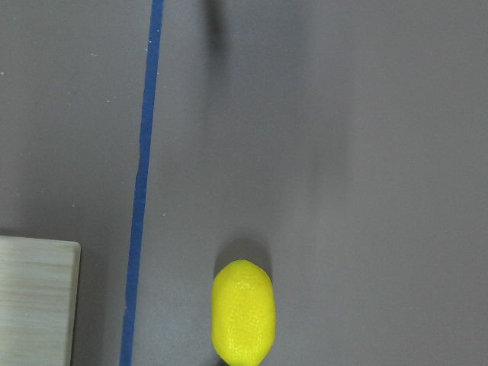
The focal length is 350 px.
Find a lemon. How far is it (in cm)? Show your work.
Pixel: (242, 299)
Edge pixels: (212, 313), (274, 313)
Span in pixels = 274 - 212 = 62 px
True span ≈ 4.9 cm
Depth = focal length × true span / span in pixels = 350 × 4.9 / 62 = 27.7 cm
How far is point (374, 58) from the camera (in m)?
0.324
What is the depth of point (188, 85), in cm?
31.0
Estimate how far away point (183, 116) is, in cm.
31.0
